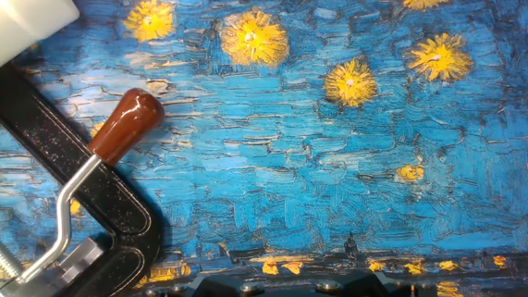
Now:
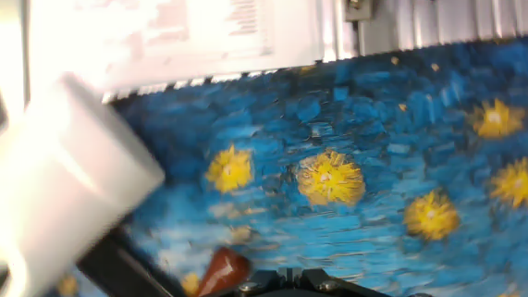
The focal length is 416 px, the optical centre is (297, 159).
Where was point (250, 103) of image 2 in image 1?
out of view
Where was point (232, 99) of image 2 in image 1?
out of view
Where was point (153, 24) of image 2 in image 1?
out of view
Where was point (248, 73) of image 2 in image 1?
out of view
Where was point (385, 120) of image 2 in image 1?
out of view
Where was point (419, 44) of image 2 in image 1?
out of view
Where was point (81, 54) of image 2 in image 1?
out of view
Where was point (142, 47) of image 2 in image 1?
out of view
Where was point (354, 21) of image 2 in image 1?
out of view
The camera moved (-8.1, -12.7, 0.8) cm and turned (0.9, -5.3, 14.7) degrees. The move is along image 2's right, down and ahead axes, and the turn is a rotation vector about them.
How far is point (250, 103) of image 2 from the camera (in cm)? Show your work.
Same point in image 1: out of view, so can't triangulate
Depth by eye ~ 42.4 cm
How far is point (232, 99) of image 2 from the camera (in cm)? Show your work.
Same point in image 1: out of view, so can't triangulate
Depth by eye ~ 42.6 cm
